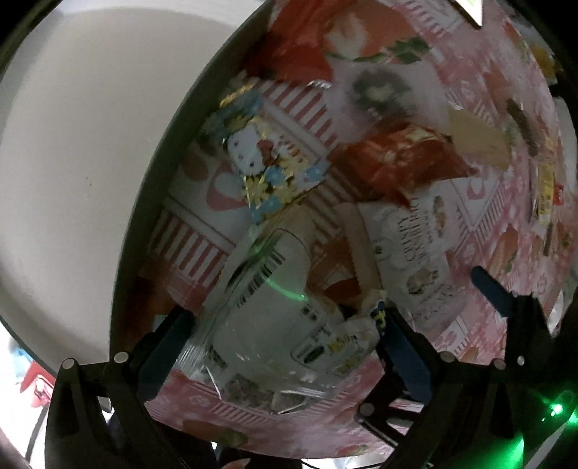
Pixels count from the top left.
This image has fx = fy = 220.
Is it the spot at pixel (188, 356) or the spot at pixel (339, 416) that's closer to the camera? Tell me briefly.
The spot at pixel (188, 356), it seems.

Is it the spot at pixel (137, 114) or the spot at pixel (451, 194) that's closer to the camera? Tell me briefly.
The spot at pixel (137, 114), it seems.

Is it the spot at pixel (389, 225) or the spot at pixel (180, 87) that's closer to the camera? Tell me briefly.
The spot at pixel (180, 87), it seems.

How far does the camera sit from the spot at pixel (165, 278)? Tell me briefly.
Around 4.6 in.

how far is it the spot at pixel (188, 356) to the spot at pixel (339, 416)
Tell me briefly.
Around 8.0 in.

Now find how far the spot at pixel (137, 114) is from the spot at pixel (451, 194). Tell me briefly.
Around 7.6 in, point to point.

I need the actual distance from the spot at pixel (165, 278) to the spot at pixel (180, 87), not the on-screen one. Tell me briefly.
Roughly 4.0 in.

